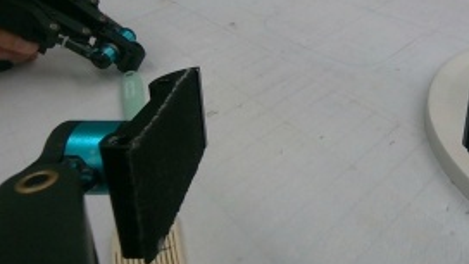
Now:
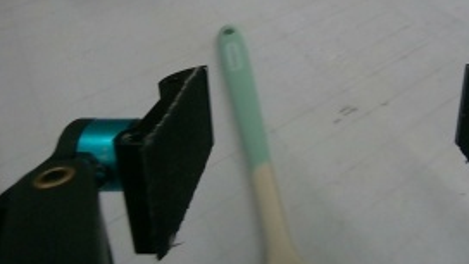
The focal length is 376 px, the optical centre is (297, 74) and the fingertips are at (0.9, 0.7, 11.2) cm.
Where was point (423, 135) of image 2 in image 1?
[262, 122]
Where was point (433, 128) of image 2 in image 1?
[271, 117]
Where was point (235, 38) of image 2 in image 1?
[133, 78]
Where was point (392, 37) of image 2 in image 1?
[254, 64]
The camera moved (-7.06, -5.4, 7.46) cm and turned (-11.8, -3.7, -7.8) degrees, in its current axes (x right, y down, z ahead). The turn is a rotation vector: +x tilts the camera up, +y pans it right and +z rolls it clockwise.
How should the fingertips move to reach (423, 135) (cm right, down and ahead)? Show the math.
Same point in image 1: (262, 122)
Lens distortion: small
With the camera's turn undone = (262, 122) rotated by (11.8, 3.7, 7.8) degrees = (286, 41)
Shift in x = 286 − 423 = -137 px
Pixels from centre = 286 − 297 = -11 px
Depth = (focal length × move right − pixels from centre × move ahead) / shift = (376 × (-7.06) − (-11) × 7.46) / (-137) = (-2654.56 − (-82.06)) / (-137) = -2572.5 / (-137) = 18.8 cm
Right of the camera = (x − centre x) × depth / focal length = (423 − 297) × 18.8 / 376 = 6.3 cm
Down from the camera = (y − centre y) × depth / focal length = (135 − 74) × 18.8 / 376 = 3.0 cm
From the fingertips = (right, down, depth) − fingertips = (6.3, 3.0, 18.8) − (0.9, 0.7, 11.2) = (5.4, 2.3, 7.6) cm
Would the fingertips close on that exact spot? no
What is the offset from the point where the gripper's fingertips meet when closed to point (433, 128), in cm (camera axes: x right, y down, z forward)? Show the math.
Same point in image 1: (271, 117)
Lens distortion: small
With the camera's turn undone = (271, 117) rotated by (11.8, 3.7, 7.8) degrees = (295, 37)
Shift in x = 295 − 433 = -138 px
Pixels from centre = 295 − 297 = -2 px
Depth = (focal length × move right − pixels from centre × move ahead) / shift = (376 × (-7.06) − (-2) × 7.46) / (-138) = (-2654.56 − (-14.92)) / (-138) = -2639.64 / (-138) = 19.1 cm
Right of the camera = (x − centre x) × depth / focal length = (433 − 297) × 19.1 / 376 = 6.9 cm
Down from the camera = (y − centre y) × depth / focal length = (128 − 74) × 19.1 / 376 = 2.7 cm
From the fingertips = (right, down, depth) − fingertips = (6.9, 2.7, 19.1) − (0.9, 0.7, 11.2) = (6.0, 2.0, 7.9) cm
Would the fingertips close on that exact spot? no
